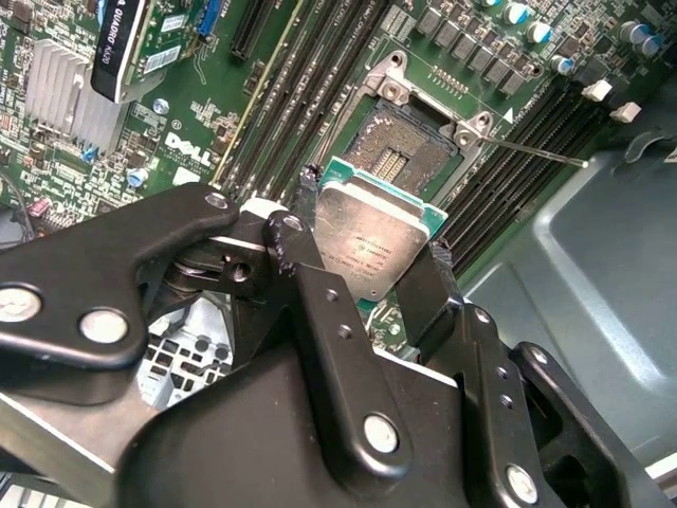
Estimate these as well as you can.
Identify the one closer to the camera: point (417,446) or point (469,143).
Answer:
Point (417,446).
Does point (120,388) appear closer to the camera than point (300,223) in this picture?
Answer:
Yes.
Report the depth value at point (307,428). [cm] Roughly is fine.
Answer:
Approx. 7cm.
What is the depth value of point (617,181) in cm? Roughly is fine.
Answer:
Approx. 21cm.
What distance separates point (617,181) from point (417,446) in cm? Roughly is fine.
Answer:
Approx. 20cm.
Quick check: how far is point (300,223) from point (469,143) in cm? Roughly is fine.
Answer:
Approx. 14cm.
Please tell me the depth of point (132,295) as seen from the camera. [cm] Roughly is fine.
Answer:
Approx. 7cm.
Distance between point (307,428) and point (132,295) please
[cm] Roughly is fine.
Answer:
Approx. 4cm.
